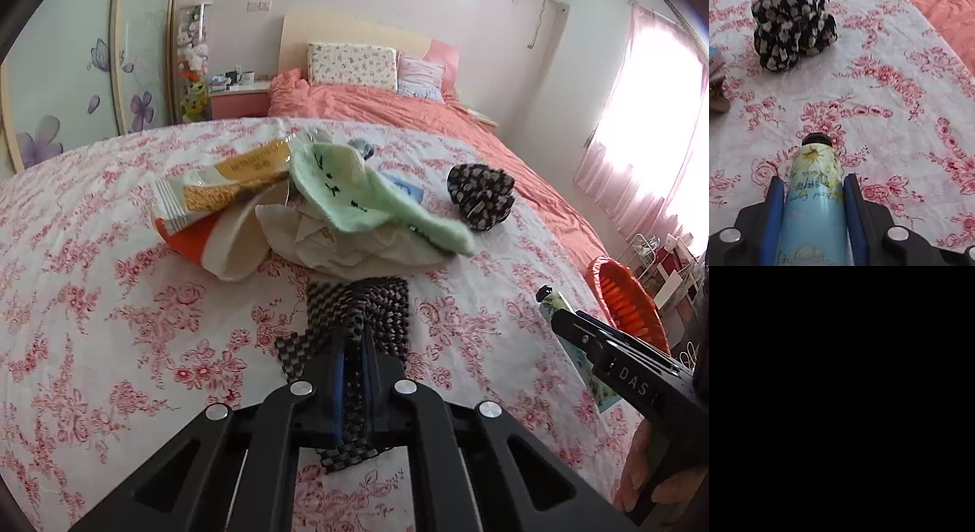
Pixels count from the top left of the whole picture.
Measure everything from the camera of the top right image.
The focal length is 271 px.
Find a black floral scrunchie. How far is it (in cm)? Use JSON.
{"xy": [795, 35], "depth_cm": 19.8}
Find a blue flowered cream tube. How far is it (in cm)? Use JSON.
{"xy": [812, 229], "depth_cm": 9.4}
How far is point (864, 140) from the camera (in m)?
0.164
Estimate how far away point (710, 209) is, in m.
0.150
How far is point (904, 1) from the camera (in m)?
0.270
